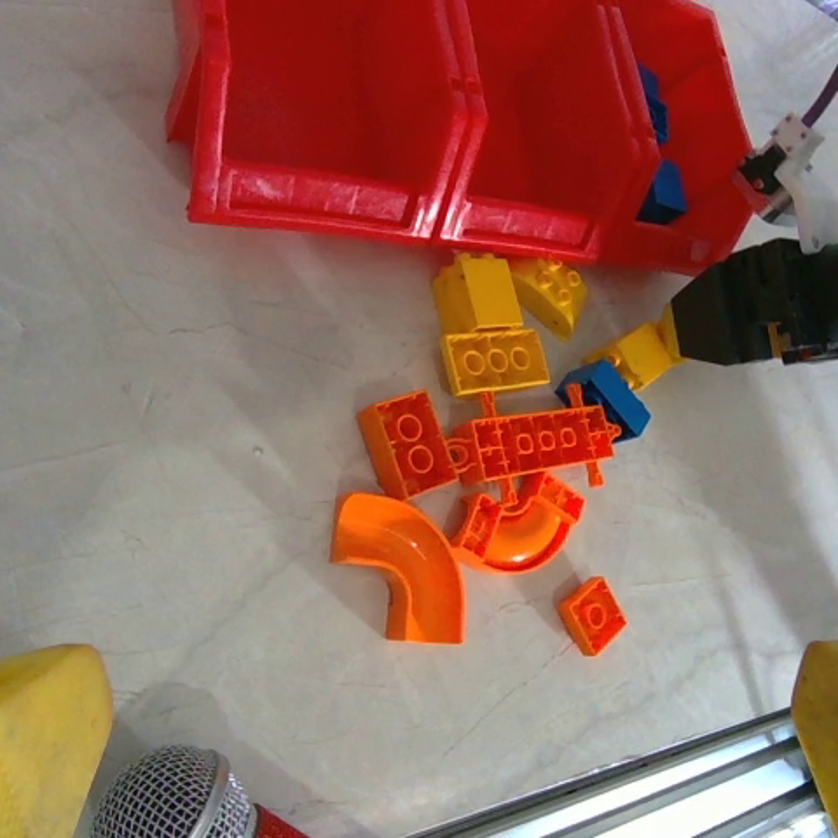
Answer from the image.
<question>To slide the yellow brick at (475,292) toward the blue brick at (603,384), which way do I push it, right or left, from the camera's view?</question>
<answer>right</answer>
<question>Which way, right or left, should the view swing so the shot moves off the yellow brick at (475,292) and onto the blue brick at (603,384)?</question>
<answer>right</answer>
